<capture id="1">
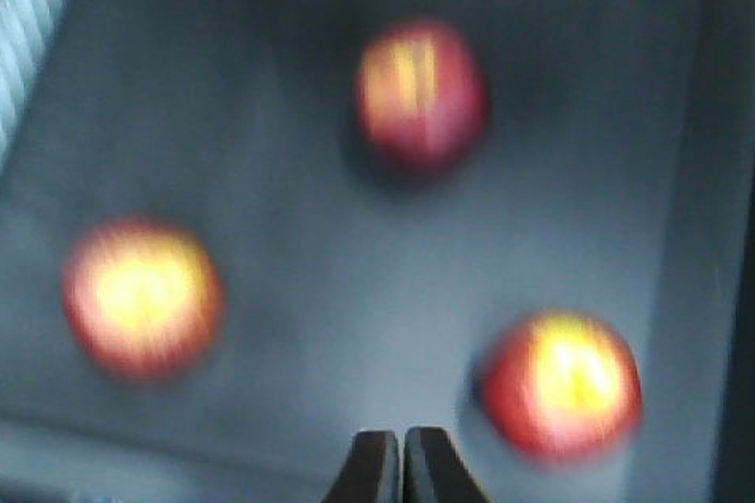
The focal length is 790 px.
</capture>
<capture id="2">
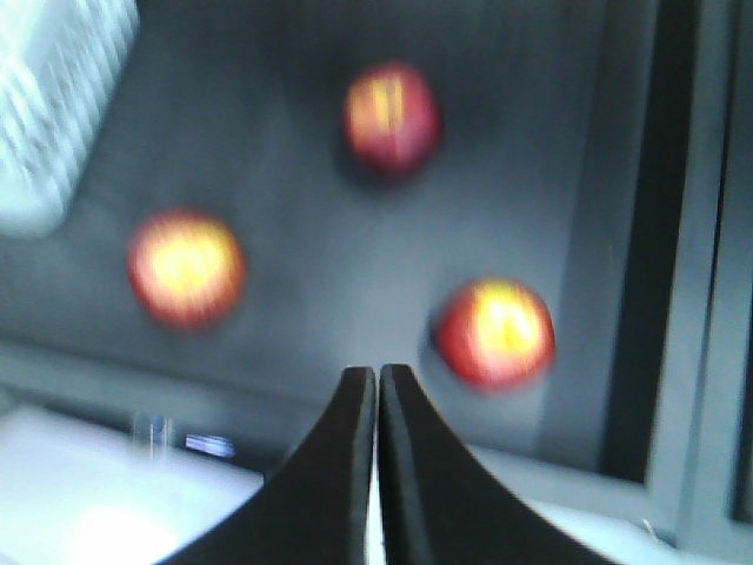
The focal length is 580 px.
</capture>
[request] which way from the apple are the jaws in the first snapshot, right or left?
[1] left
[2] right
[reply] 1
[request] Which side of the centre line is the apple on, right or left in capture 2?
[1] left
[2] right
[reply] 2
